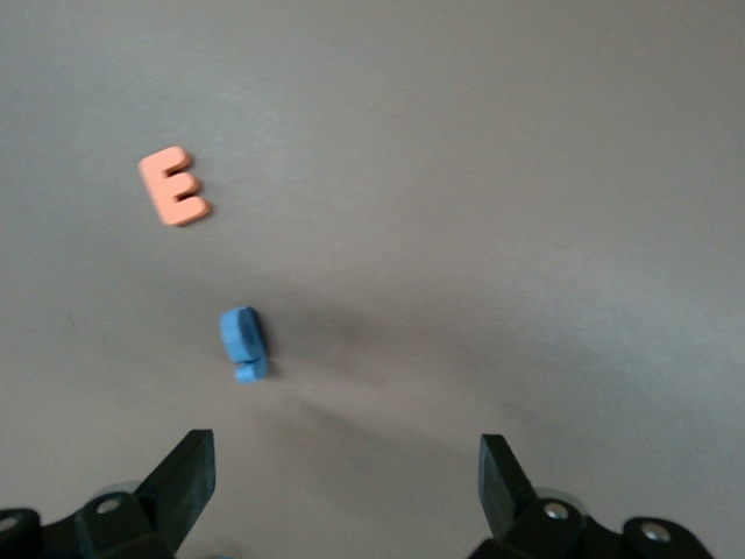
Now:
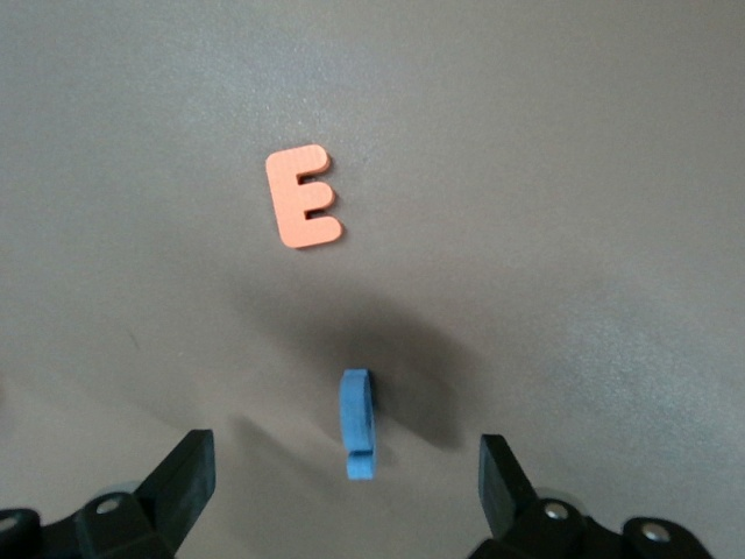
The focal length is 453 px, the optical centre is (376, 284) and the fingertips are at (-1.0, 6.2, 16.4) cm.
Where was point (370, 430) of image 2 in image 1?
[254, 346]
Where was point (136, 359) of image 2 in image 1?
[76, 334]
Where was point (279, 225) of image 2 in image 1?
[159, 209]
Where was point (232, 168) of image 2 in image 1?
[118, 175]
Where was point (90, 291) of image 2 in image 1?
[30, 289]
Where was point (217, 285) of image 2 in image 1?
[125, 265]
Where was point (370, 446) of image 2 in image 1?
[253, 358]
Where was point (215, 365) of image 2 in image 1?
[136, 326]
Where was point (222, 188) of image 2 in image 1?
[114, 191]
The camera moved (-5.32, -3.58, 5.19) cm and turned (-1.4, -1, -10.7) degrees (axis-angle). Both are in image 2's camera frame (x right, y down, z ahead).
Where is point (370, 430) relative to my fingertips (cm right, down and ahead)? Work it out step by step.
Same point in image 1: (254, 346)
Lens distortion: small
With the camera's turn undone = (254, 346) rotated by (1.4, 1, 10.7) degrees = (254, 312)
Disparity in y = 312 − 430 = -118 px
Pixels from centre = 312 − 284 = 28 px
Depth = (focal length × move down − pixels from centre × move ahead) / disparity = (453 × (-3.58) − 28 × 5.19) / (-118) = (-1621.74 − 145.32) / (-118) = -1767.06 / (-118) = 15.0 cm
Right of the camera = (x − centre x) × depth / focal length = (370 − 376) × 15.0 / 453 = -0.2 cm
Down from the camera = (y − centre y) × depth / focal length = (430 − 284) × 15.0 / 453 = 4.8 cm
From the fingertips = (right, down, depth) − fingertips = (-0.2, 4.8, 15.0) − (-1.0, 6.2, 16.4) = (0.8, -1.4, -1.4) cm
Would the fingertips close on that exact spot? maybe
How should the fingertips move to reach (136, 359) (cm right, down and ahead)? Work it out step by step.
Same point in image 1: (76, 334)
Lens distortion: small
With the camera's turn undone = (76, 334) rotated by (1.4, 1, 10.7) degrees = (84, 267)
Disparity in y = 267 − 359 = -92 px
Pixels from centre = 267 − 284 = -17 px
Depth = (focal length × move down − pixels from centre × move ahead) / disparity = (453 × (-3.58) − (-17) × 5.19) / (-92) = (-1621.74 − (-88.23)) / (-92) = -1533.51 / (-92) = 16.7 cm
Right of the camera = (x − centre x) × depth / focal length = (136 − 376) × 16.7 / 453 = -8.8 cm
Down from the camera = (y − centre y) × depth / focal length = (359 − 284) × 16.7 / 453 = 2.8 cm
From the fingertips = (right, down, depth) − fingertips = (-8.8, 2.8, 16.7) − (-1.0, 6.2, 16.4) = (-7.8, -3.4, 0.3) cm
Would the fingertips close on that exact spot? no
